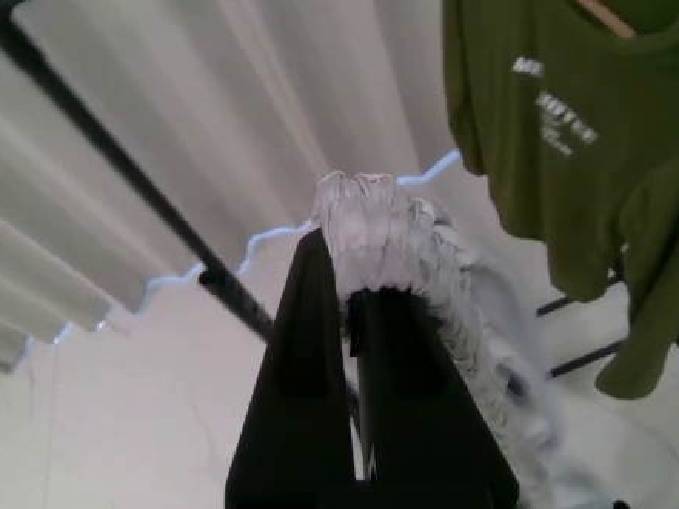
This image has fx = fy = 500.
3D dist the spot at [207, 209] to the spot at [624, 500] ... 119.6 centimeters
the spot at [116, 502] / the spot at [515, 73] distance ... 140.0 centimeters
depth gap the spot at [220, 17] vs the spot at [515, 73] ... 43.1 centimeters
